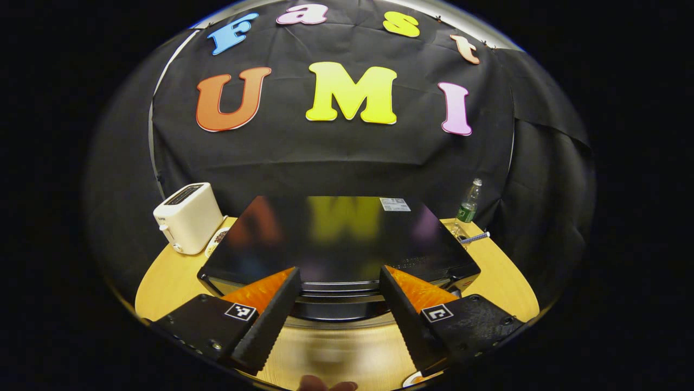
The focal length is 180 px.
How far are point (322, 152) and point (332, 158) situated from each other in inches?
1.53

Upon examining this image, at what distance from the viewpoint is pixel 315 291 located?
0.410 ft

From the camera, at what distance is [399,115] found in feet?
1.784

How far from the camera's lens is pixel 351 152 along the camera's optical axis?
573 mm

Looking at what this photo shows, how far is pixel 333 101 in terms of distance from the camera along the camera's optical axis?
505 millimetres

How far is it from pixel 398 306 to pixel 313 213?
179mm

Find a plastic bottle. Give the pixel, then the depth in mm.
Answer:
[467, 206], 420 mm

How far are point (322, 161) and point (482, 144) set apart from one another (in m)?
0.710

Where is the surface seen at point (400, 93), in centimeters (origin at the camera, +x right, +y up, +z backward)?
(20.4, 44.5, -50.7)

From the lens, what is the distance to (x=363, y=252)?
17.1cm

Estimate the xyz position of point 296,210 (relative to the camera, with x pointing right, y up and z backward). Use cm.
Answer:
(-7.1, -1.8, -24.5)

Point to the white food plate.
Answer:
(415, 378)

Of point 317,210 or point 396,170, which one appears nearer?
point 317,210

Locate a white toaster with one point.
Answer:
(187, 217)

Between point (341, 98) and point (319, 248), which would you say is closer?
point (319, 248)

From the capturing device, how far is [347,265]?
0.155 meters

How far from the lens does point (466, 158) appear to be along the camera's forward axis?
1.972ft

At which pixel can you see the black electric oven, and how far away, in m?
[336, 239], 0.190 m

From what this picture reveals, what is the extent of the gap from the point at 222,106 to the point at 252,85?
138 millimetres

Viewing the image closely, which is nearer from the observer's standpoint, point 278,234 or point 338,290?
point 338,290

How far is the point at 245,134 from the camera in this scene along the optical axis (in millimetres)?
479

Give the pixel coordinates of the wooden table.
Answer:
(162,277)
